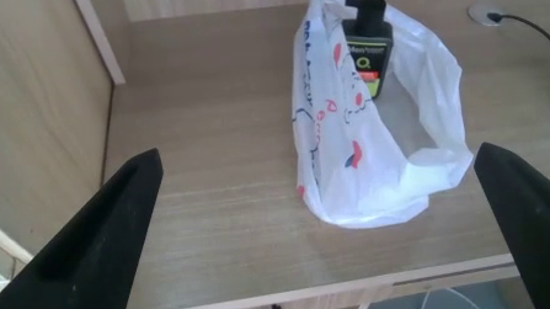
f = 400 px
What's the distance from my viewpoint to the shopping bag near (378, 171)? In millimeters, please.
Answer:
342
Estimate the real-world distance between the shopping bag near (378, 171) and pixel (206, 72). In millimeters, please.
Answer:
335
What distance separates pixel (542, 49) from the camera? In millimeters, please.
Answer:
614
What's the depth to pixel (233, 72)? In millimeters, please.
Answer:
588
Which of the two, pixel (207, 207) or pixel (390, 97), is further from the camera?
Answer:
pixel (390, 97)
